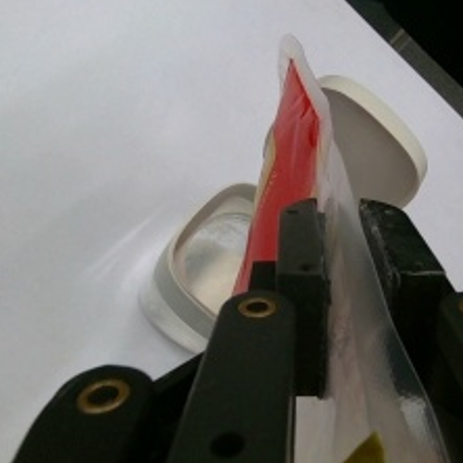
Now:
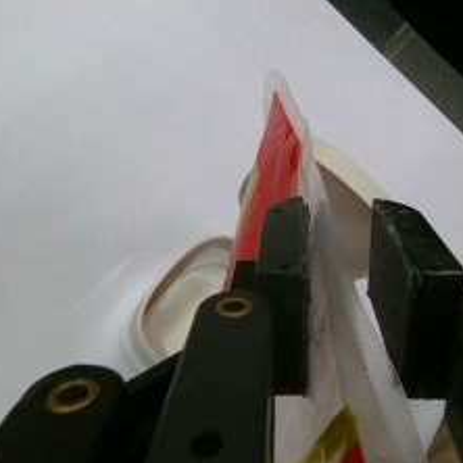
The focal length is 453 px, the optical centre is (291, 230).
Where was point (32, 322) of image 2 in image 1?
[51, 276]
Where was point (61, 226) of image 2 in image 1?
[80, 186]
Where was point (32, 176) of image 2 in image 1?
[52, 137]
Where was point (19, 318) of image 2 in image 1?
[39, 271]
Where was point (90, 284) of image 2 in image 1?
[108, 243]
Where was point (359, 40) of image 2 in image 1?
[365, 28]
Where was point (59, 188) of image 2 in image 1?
[79, 150]
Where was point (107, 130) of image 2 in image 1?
[125, 98]
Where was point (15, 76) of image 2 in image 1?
[37, 42]
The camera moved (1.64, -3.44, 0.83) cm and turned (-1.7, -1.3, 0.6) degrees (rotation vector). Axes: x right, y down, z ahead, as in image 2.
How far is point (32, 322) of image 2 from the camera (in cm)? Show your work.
In image 1: (51, 276)
Lens distortion: small
Corrected for the turn = (51, 276) rotated by (1.7, 1.3, -0.6) degrees = (65, 264)
Shift in y = 264 - 322 = -58 px
Pixels from centre = 264 - 230 = 34 px
Depth = (focal length * move down - pixels from centre * move ahead) / shift = (453 * (-3.44) - 34 * 0.83) / (-58) = (-1558.32 - 28.22) / (-58) = -1586.54 / (-58) = 27.4 cm
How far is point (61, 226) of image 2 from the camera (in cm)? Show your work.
In image 1: (80, 186)
Lens distortion: small
Corrected for the turn = (80, 186) rotated by (1.7, 1.3, -0.6) degrees = (91, 175)
Shift in y = 175 - 226 = -51 px
Pixels from centre = 175 - 230 = -55 px
Depth = (focal length * move down - pixels from centre * move ahead) / shift = (453 * (-3.44) - (-55) * 0.83) / (-51) = (-1558.32 - (-45.65)) / (-51) = -1512.67 / (-51) = 29.7 cm
